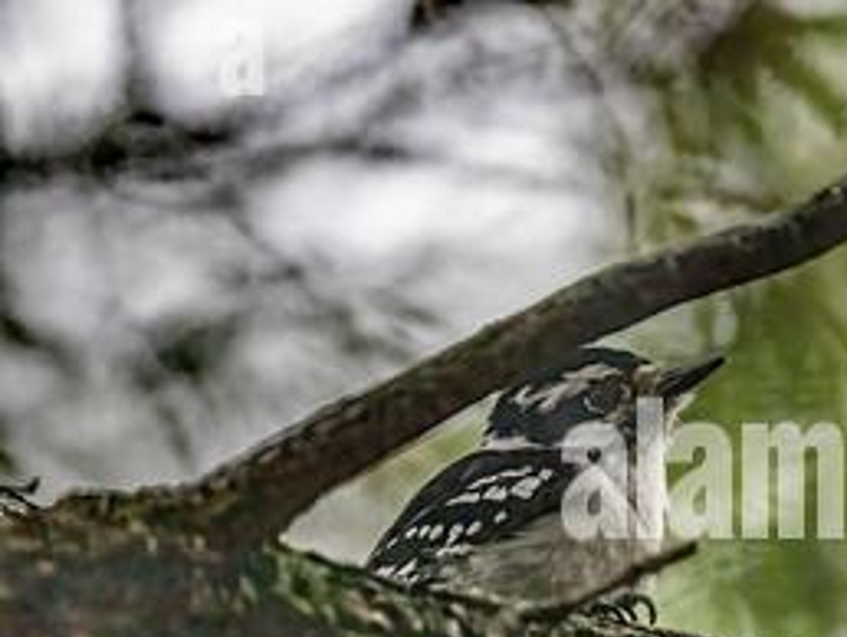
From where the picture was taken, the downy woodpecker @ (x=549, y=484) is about one hundred forty-five centimetres away.
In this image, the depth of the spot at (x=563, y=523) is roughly one hundred forty-four centimetres.
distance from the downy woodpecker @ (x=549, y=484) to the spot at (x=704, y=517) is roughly seventeen centimetres
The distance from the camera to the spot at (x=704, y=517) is one hundred twenty-nine centimetres.
